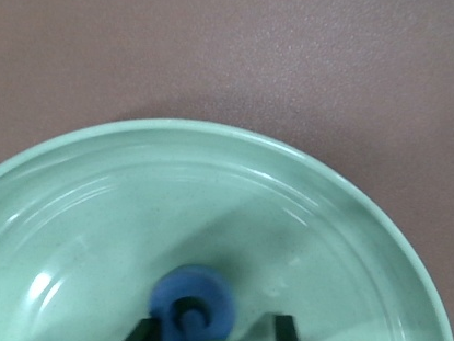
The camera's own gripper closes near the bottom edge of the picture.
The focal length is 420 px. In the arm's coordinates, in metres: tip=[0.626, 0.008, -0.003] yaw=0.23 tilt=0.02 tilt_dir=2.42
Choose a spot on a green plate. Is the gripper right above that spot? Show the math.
Green plate: pixel (28, 279)
Spot straight below the gripper: (214, 337)
Error right in the picture ≈ -0.069 m
Error up in the picture ≈ 0.025 m
Picture right, in the arm's axes = (cos(yaw), sin(yaw)) = (cos(0.23), sin(0.23)) = (0.974, 0.228)
Picture up, in the arm's axes = (-sin(yaw), cos(yaw)) = (-0.228, 0.974)
Move = error right · picture right + error up · picture up = -0.069 · (0.974, 0.228) + 0.025 · (-0.228, 0.974) = (-0.073, 0.009) m
Target = tip + move = (0.626, 0.008) + (-0.073, 0.009) = (0.553, 0.017) m
Length of the move = √((-0.073)² + 0.009²) = 0.074 m
Lined up (within 0.02 m)? 0.074 ≥ 0.02, so no
